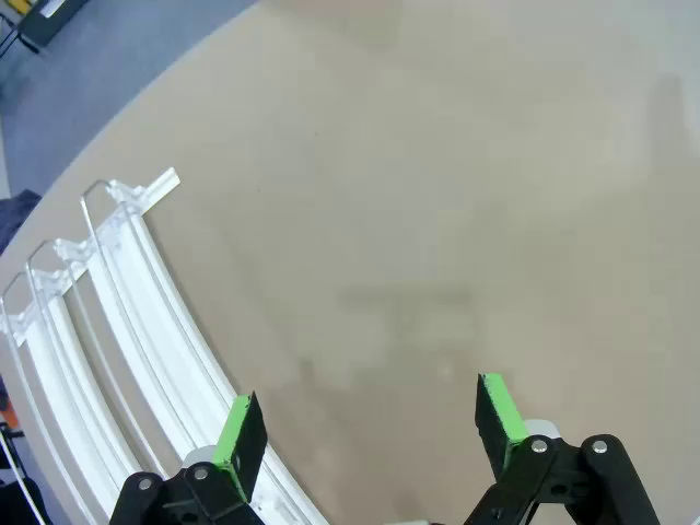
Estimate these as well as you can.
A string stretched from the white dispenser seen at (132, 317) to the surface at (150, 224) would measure 0.073 m.
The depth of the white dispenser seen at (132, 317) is 0.268 m.
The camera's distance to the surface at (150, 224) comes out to 0.282 m.
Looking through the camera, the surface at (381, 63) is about 0.271 m away.
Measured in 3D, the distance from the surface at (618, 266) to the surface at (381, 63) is 0.223 m.
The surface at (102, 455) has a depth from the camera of 0.256 m.
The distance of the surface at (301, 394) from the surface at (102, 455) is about 0.187 m.
